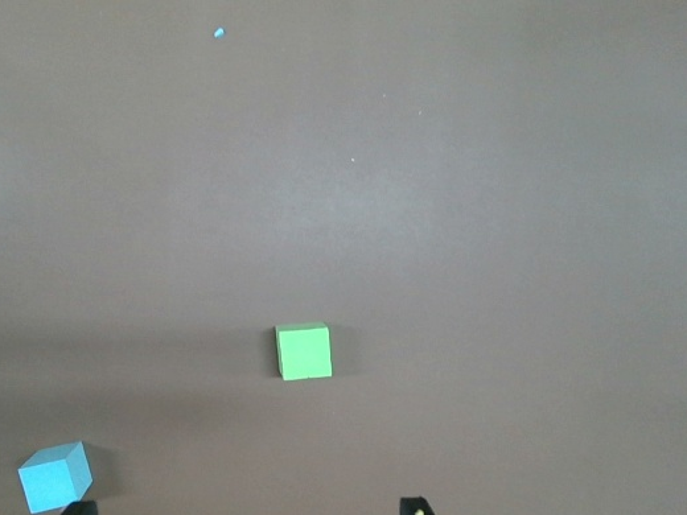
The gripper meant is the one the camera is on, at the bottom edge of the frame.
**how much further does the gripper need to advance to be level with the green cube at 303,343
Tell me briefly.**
It's 44.1 centimetres.

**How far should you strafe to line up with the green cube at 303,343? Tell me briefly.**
3.7 centimetres right, approximately.

